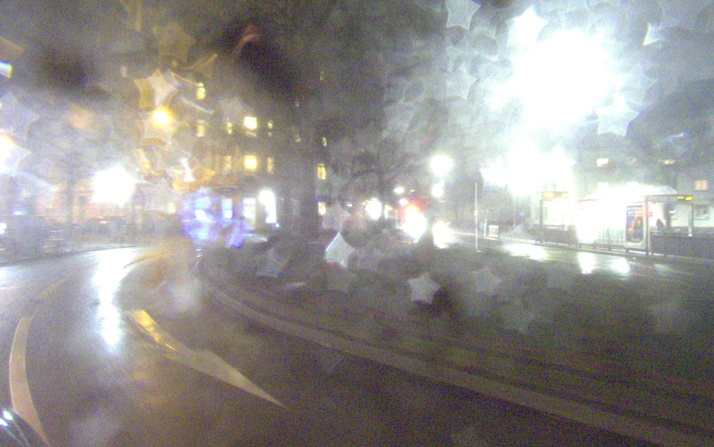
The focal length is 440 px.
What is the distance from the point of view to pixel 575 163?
5432 cm

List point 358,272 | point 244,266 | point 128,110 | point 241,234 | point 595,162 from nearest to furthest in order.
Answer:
point 358,272, point 244,266, point 241,234, point 128,110, point 595,162

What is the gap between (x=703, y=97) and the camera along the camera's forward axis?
50.4 m

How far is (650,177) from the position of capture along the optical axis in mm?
51254

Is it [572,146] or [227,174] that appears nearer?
[227,174]

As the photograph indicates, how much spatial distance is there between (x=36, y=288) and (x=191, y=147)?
36580 mm

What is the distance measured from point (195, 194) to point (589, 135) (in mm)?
47929

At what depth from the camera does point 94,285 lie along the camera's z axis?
32.8 feet

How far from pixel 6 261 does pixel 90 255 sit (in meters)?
3.71

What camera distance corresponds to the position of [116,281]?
35.5 feet

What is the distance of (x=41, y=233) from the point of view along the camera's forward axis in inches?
724

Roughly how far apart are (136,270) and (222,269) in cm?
342

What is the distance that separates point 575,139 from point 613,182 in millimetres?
7356

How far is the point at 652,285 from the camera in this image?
4.24 metres

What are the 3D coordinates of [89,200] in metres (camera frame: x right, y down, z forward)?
(-28.99, -2.48, 48.61)

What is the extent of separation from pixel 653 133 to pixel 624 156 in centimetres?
394

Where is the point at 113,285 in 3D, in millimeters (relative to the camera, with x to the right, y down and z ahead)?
(-5536, 1360, 10280)

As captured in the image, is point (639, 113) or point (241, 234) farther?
point (639, 113)

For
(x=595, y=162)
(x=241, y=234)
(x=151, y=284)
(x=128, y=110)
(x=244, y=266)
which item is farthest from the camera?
(x=595, y=162)

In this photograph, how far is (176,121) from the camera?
44.8 m

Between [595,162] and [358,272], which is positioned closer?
[358,272]

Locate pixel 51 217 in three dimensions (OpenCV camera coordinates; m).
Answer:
(-34.24, -0.74, 50.52)

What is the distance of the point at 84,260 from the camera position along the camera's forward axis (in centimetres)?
1599
